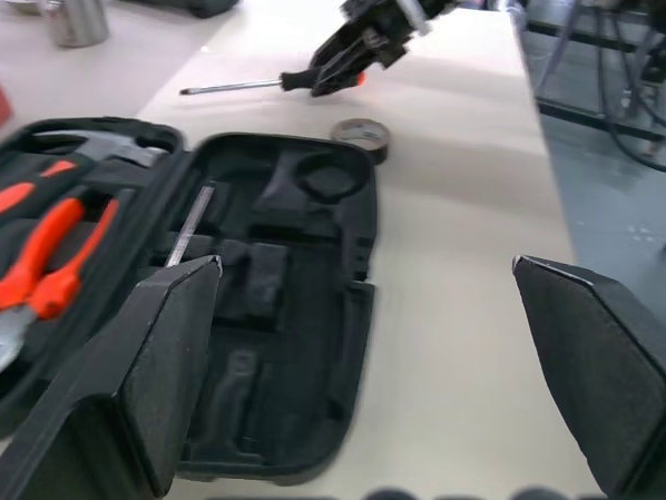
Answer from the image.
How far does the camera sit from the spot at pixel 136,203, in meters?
Its depth is about 0.289 meters.

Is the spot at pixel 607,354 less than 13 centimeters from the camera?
yes

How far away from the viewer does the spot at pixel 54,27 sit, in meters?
Depth: 0.517 meters.

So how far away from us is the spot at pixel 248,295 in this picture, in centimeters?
Roughly 24.7 centimeters.

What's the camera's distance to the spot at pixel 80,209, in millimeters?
294 millimeters from the camera.

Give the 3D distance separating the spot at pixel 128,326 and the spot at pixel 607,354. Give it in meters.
My estimate is 0.076 meters.

